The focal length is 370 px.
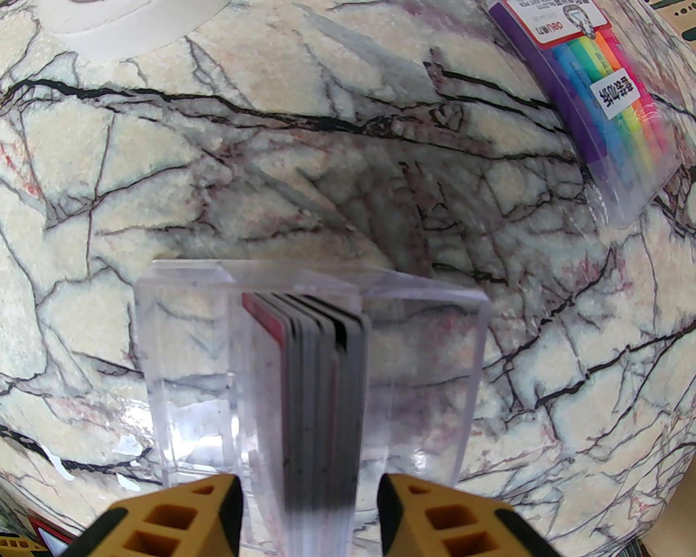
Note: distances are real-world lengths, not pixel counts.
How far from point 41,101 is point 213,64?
0.354ft

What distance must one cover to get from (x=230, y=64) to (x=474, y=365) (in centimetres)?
17.4

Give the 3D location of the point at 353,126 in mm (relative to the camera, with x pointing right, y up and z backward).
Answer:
(16, 64, -140)

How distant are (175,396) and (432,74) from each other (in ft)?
0.617

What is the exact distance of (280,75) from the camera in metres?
0.138

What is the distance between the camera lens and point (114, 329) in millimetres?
152

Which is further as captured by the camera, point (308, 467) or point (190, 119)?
point (190, 119)

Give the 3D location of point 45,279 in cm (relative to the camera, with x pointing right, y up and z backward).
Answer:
(-13.9, 0.1, -14.9)

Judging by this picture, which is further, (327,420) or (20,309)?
(20,309)

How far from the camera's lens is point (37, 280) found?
15.0cm

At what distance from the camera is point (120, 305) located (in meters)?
0.151

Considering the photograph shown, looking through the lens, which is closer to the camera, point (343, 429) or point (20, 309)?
point (343, 429)

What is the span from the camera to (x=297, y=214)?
5.71 inches

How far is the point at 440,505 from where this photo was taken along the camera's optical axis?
67 mm

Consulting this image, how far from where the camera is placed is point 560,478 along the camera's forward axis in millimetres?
162

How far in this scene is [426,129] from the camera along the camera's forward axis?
14.0 cm

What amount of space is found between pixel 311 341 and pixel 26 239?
0.172 m

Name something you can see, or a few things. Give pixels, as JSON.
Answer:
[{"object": "clear plastic box", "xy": [185, 370]}, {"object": "rainbow-striped packet", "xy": [615, 109]}]
